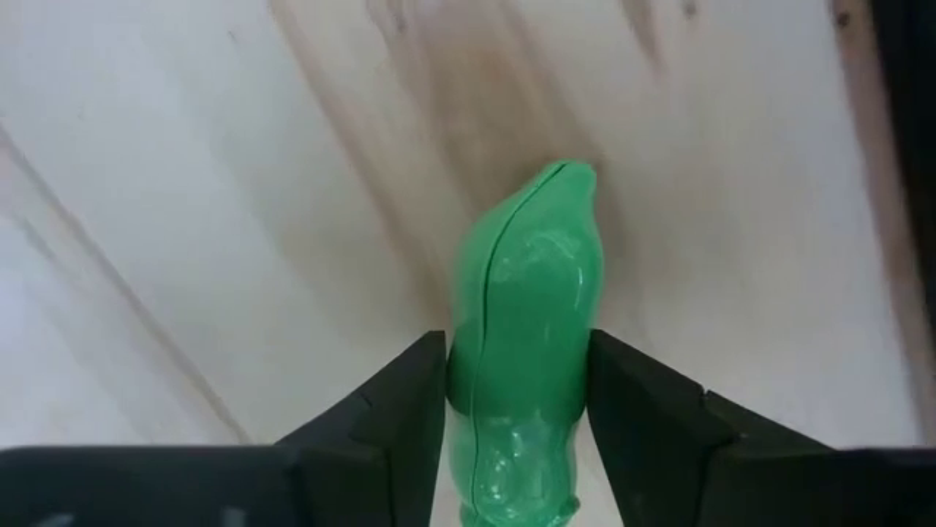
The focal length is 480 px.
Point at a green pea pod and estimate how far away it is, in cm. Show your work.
Location: (528, 277)
Edges: (455, 338), (585, 349)
Apparent size = √((585 − 455)² + (349 − 338)²) = 130 px
True size ≈ 2.6 cm
Distance from the camera = focal length × true size ÷ apparent size = 480 × 2.6 ÷ 130 = 9.6 cm
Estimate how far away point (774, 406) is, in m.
0.131
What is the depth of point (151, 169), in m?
0.102
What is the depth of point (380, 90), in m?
0.100
